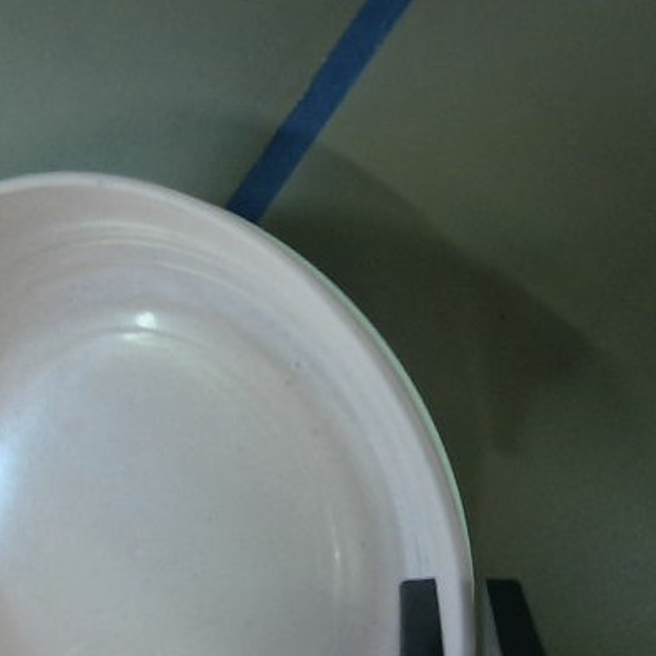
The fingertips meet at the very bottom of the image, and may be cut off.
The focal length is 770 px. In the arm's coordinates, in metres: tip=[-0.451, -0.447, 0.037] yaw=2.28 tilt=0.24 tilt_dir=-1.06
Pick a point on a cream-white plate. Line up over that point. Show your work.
Cream-white plate: pixel (157, 483)
Where the gripper would land: (488, 555)
Offset right in the picture ≈ -0.089 m
Offset up in the picture ≈ 0.020 m
Picture right, in the arm's axes = (cos(yaw), sin(yaw)) = (cos(2.28), sin(2.28)) = (-0.651, 0.759)
Picture up, in the arm's axes = (-sin(yaw), cos(yaw)) = (-0.759, -0.651)
Move = offset right × picture right + offset up × picture up = -0.089 × (-0.651, 0.759) + 0.020 × (-0.759, -0.651) = (0.043, -0.081) m
Target = tip + move = (-0.451, -0.447) + (0.043, -0.081) = (-0.408, -0.528) m
Distance to move = √(0.043² + (-0.081)²) = 0.092 m
Lined up already (within 0.02 m)? 0.092 ≥ 0.02, so no
